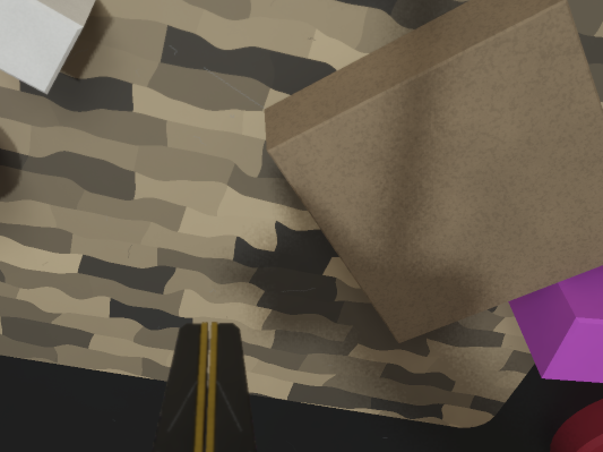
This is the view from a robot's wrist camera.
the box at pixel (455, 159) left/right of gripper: Right
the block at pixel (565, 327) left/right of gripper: Right
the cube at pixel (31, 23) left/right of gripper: Left
